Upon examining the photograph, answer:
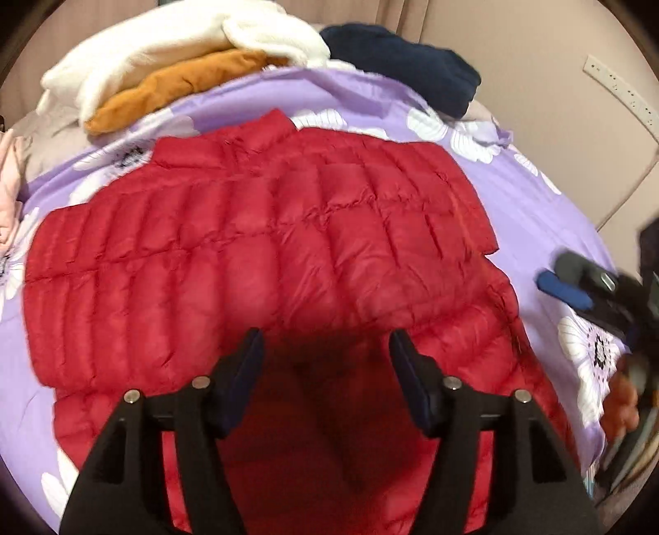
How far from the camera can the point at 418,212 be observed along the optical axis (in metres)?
0.22

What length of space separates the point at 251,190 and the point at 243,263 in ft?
0.27

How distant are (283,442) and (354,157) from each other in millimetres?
268

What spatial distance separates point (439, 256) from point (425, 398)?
148 millimetres

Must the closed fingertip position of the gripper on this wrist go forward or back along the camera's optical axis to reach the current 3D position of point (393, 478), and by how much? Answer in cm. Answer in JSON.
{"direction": "back", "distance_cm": 2.9}

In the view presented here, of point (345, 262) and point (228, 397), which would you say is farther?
point (345, 262)

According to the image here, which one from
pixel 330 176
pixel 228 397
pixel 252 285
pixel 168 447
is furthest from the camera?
pixel 330 176

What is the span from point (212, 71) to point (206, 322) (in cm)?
34.7

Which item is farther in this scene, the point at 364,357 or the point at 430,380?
the point at 364,357

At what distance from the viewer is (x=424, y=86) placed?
0.37m

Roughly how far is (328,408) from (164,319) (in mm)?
114

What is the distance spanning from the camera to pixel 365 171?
0.25 m

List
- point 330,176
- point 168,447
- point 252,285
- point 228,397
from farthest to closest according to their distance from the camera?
point 330,176 → point 252,285 → point 168,447 → point 228,397

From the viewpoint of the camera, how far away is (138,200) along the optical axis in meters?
0.19

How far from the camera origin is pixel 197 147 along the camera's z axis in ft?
0.79

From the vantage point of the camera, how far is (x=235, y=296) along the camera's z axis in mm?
158

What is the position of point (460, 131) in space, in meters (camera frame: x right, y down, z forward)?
(0.260, -0.280, 0.397)

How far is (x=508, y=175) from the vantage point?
1.192ft

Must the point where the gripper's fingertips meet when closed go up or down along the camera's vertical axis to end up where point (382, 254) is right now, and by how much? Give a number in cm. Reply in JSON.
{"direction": "up", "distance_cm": 4.9}

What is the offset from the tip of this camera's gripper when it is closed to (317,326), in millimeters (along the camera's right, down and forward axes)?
(-7, -2, 22)

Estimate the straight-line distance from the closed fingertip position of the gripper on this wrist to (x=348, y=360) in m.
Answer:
0.02

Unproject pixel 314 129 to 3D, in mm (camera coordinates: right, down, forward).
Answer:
(-18, -183, 288)

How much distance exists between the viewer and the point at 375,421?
4.82 inches

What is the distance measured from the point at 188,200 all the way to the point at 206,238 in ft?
0.18

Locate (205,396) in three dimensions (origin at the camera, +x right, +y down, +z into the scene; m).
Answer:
(-0.039, 0.039, 0.067)

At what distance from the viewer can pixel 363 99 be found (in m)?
0.34

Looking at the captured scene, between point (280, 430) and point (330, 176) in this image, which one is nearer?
point (280, 430)
